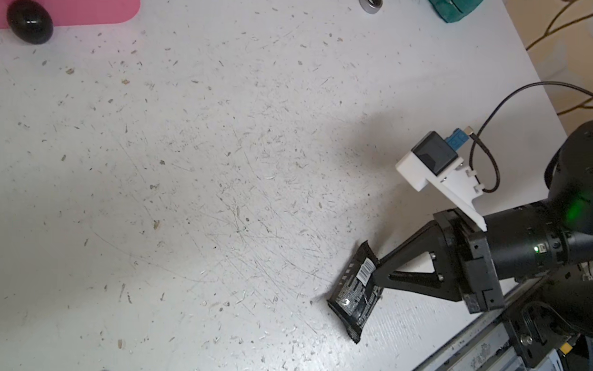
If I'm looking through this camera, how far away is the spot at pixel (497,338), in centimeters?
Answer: 40.8 centimeters, roughly.
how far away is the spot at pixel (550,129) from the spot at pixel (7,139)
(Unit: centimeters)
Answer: It comes to 75.7 centimeters.
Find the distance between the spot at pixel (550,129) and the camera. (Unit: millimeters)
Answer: Looks like 590 millimeters.
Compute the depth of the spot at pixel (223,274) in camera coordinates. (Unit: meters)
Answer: Depth: 0.287 meters.
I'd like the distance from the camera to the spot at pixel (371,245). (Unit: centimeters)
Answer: The depth is 36.6 centimeters.
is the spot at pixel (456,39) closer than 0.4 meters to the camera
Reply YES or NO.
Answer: NO.
